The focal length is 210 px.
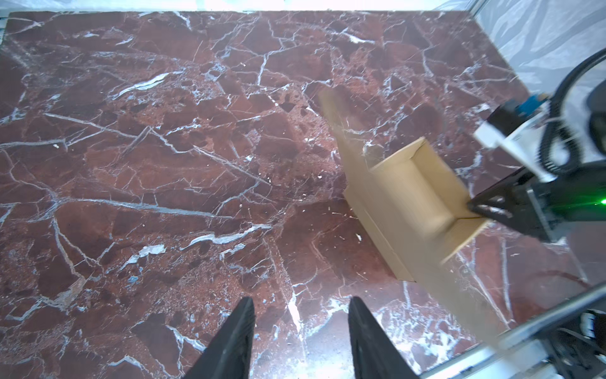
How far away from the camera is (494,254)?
0.365m

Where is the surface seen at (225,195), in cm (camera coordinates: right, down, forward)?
(-11.8, 1.1, 32.8)

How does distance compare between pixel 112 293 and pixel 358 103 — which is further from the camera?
pixel 358 103

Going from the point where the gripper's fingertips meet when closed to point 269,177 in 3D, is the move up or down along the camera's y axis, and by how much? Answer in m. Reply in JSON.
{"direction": "up", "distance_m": 0.066}

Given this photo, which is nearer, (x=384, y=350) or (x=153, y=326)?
(x=384, y=350)

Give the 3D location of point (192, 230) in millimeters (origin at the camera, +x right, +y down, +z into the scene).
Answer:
(-155, 57, 303)

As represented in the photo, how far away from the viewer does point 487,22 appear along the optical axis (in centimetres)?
66.1

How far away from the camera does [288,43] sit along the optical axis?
0.474 m

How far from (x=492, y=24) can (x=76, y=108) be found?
1.055 metres

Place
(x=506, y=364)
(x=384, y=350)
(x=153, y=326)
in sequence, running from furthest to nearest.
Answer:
(x=506, y=364), (x=153, y=326), (x=384, y=350)

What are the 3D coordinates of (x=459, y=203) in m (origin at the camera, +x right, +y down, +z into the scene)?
(0.246, 0.023, 0.332)

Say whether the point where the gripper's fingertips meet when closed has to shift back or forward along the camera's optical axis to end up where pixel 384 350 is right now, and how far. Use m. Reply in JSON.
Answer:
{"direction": "back", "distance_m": 0.031}

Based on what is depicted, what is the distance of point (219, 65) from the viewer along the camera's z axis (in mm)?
420

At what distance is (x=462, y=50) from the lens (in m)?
0.575

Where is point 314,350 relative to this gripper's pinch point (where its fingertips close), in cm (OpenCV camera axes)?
(1.6, 14.5, 17.8)

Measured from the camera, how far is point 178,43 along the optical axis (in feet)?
1.390

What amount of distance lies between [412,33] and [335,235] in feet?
1.843

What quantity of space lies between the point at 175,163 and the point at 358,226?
305 millimetres

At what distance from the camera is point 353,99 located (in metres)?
0.444

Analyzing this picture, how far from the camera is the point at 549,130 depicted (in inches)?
8.57

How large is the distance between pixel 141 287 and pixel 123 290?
0.020 meters

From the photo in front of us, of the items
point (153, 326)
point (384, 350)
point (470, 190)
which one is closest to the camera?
point (384, 350)

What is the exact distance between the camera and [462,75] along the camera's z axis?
21.07 inches

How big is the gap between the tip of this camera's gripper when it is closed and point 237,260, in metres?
0.226

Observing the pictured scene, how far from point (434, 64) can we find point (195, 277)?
668mm

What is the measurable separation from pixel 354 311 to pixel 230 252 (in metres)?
0.251

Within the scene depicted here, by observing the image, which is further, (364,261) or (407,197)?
(407,197)
